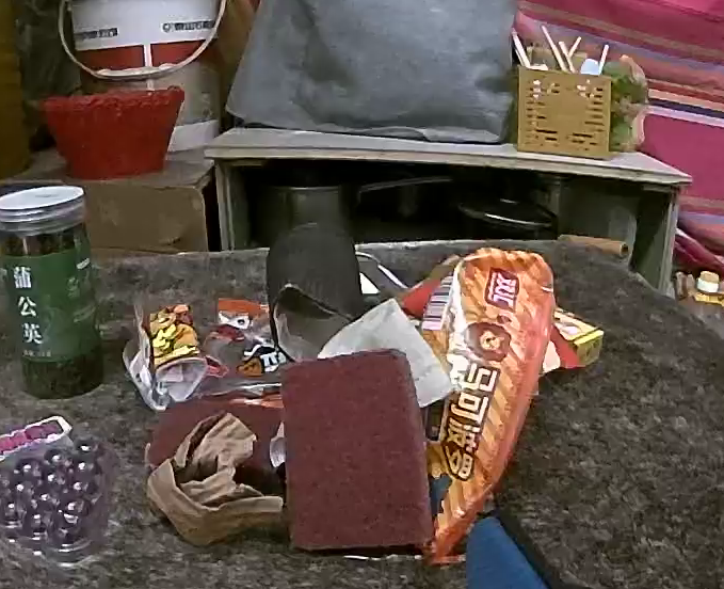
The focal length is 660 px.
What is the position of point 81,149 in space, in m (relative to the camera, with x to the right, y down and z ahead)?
(-0.405, -0.220, 0.896)

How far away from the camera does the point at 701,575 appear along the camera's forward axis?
257 millimetres

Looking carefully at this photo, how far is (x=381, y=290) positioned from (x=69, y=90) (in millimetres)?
899

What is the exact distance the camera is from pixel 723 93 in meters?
1.317

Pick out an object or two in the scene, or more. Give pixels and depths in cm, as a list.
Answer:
- orange snack bag [487, 383]: 28.5 cm
- crumpled brown stocking [210, 478]: 25.5 cm
- green-labelled jar [48, 290]: 35.8 cm

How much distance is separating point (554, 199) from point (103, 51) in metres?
0.832

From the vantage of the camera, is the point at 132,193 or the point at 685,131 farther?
the point at 685,131

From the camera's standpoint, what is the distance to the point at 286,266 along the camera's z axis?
360 millimetres

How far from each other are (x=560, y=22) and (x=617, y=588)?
1.244m

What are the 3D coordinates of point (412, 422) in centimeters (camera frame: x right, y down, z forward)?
(2.2, 5.3, 27.7)

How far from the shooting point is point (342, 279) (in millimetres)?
369

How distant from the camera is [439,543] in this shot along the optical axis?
269mm

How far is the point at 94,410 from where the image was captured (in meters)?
0.371

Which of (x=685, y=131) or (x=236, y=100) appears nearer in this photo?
(x=236, y=100)

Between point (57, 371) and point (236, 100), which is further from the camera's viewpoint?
point (236, 100)

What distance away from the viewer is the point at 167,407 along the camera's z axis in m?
0.379

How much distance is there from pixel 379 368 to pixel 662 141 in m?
1.320

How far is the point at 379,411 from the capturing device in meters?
0.280
